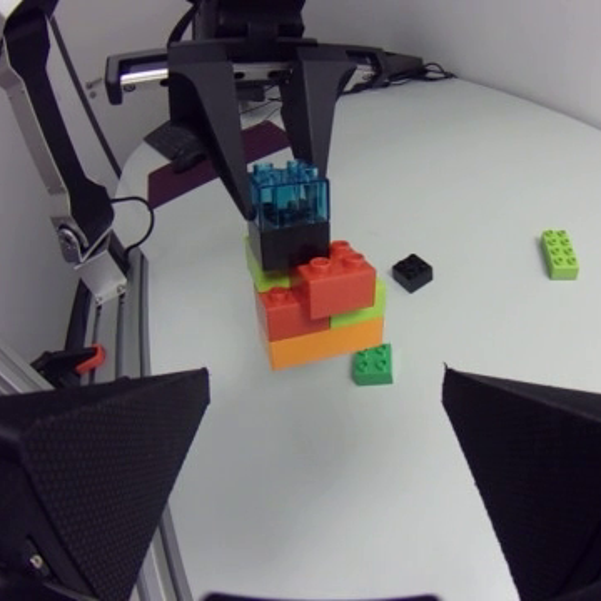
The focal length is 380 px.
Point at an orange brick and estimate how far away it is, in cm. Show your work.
Pixel: (303, 349)
Edge pixels: (269, 357), (381, 332)
Size in pixels = √((381 − 269)² + (357 − 332)²) = 115 px
True size ≈ 5.9 cm
Distance from the camera = focal length × true size / size in pixels = 380 × 5.9 / 115 = 19.5 cm
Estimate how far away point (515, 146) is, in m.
0.583
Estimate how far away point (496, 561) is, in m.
0.192
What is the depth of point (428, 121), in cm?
72.3
